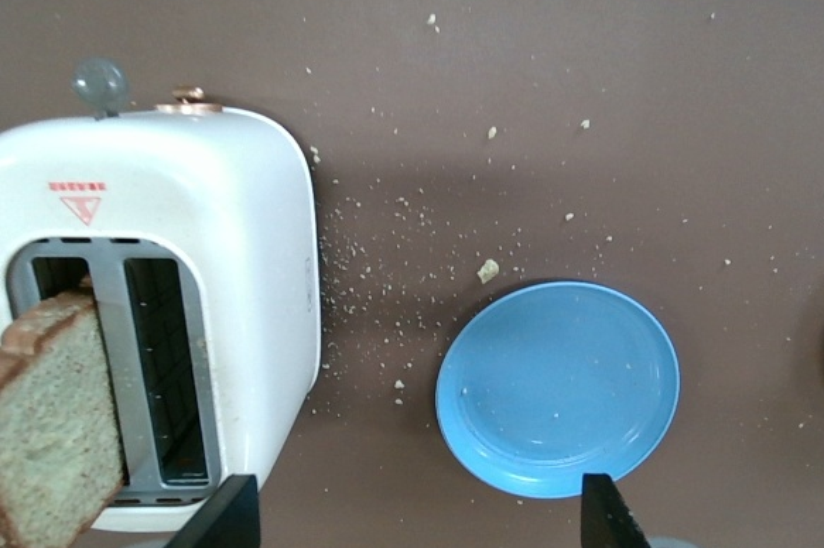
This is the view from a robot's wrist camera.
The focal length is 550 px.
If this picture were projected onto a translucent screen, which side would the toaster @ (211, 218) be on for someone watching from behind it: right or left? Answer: right
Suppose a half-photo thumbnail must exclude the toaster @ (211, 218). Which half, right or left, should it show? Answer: right
